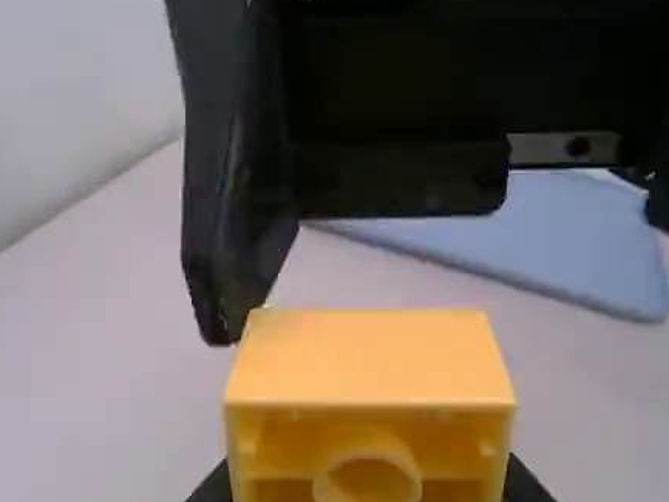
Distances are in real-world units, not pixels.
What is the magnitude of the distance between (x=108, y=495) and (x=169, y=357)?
108mm

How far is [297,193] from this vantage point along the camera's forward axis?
144 mm

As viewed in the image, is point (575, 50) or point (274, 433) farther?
point (575, 50)

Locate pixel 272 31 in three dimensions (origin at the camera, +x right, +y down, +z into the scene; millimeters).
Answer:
(-12, -44, 121)

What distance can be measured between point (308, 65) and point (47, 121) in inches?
18.58

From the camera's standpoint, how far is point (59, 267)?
0.487 metres

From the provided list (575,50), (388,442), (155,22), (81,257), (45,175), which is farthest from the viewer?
(155,22)

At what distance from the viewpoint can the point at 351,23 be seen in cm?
13.1

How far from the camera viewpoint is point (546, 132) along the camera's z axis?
0.142 m

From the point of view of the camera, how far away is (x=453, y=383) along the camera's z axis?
0.218 feet

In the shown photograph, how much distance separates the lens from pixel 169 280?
0.490 m

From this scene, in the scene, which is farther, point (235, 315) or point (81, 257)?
point (81, 257)

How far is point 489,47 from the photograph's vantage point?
13.1cm

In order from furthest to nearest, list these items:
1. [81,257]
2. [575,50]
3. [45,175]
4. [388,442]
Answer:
[45,175] > [81,257] > [575,50] > [388,442]

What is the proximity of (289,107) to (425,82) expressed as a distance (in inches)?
1.25

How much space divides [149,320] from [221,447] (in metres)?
0.127

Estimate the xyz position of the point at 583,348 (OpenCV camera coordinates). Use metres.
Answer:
(0.203, 0.079, 0.480)

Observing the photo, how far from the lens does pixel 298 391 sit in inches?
2.62

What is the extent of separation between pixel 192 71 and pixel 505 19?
0.237ft

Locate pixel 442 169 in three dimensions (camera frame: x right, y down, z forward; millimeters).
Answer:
(25, -19, 141)

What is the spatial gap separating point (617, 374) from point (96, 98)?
527 mm

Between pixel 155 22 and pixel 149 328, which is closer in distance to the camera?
pixel 149 328

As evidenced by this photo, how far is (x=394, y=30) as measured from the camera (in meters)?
0.131
